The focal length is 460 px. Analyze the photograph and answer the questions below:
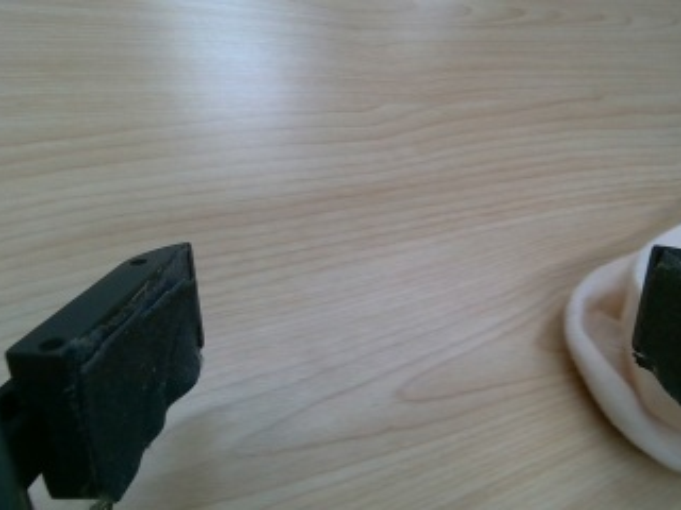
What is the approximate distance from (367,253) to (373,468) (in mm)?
73

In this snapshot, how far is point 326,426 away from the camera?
132 mm

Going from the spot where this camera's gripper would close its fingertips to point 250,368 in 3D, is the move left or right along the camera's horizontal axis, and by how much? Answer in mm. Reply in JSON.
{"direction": "left", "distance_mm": 43}

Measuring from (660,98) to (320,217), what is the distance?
26.9cm

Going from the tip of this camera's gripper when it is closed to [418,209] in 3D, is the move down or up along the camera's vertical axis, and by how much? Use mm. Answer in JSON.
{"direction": "up", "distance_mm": 26}

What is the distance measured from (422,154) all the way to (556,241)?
0.231ft

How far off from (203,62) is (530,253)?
165 millimetres

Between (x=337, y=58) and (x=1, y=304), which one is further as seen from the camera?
(x=337, y=58)

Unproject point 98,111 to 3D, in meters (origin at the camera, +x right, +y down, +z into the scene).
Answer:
(-0.091, -0.054, 0.179)

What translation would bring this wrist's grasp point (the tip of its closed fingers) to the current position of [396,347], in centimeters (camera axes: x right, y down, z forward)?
(0.2, 2.3, 3.8)

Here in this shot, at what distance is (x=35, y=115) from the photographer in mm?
172

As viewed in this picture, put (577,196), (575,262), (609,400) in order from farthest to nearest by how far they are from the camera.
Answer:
(577,196)
(575,262)
(609,400)

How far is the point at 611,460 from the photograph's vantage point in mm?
144

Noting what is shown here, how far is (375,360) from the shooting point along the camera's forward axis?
14.6cm

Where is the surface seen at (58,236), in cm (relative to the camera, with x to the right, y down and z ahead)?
(-8.6, -0.6, 14.7)

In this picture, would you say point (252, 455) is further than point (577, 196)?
No

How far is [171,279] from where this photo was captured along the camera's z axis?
84mm

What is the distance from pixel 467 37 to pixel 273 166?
0.173 m

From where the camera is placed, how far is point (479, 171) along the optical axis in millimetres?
210

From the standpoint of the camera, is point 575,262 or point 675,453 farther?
point 575,262

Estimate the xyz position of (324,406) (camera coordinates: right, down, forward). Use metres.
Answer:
(-0.004, 0.044, 0.135)

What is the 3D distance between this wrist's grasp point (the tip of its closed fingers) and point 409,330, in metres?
0.046

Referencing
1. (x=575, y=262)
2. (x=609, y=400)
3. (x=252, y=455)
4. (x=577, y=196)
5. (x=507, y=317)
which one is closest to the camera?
(x=252, y=455)

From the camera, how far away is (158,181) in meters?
0.167

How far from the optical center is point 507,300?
0.171m

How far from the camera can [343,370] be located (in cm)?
14.2

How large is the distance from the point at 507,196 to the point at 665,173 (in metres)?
0.116
